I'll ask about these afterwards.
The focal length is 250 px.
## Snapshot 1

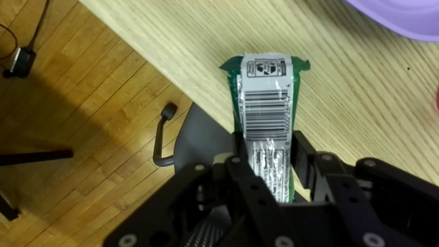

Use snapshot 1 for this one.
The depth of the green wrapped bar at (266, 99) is 145 millimetres.
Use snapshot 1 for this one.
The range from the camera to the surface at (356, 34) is 185 millimetres.
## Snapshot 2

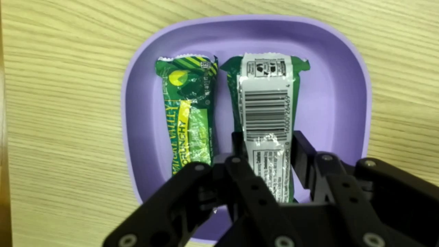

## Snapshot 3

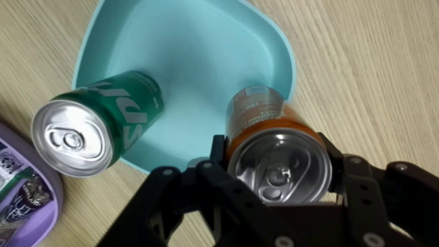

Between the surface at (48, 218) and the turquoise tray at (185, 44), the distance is 271 millimetres.
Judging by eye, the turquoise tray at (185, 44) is 241 millimetres from the camera.
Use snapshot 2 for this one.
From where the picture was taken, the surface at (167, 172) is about 232 millimetres away.
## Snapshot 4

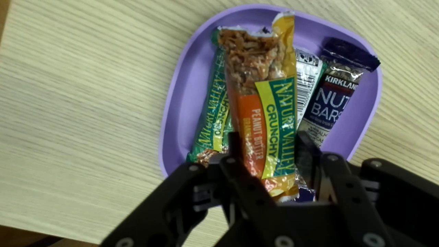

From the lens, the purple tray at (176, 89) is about 199 millimetres away.
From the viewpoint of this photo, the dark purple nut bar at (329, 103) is 217 millimetres away.
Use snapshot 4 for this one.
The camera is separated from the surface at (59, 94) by 204 millimetres.
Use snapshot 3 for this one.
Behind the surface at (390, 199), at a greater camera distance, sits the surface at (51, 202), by 192 millimetres.
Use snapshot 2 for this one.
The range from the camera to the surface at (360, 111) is 186 millimetres.
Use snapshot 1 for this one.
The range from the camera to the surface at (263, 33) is 186 millimetres.
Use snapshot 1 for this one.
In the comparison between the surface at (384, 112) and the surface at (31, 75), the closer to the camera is the surface at (384, 112).
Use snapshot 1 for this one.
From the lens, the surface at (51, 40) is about 908 millimetres away.
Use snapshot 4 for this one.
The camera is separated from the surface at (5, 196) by 233 millimetres.
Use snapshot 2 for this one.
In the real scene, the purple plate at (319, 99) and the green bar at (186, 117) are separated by 110 millimetres, point to point.
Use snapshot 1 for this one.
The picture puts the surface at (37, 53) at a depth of 931 millimetres.
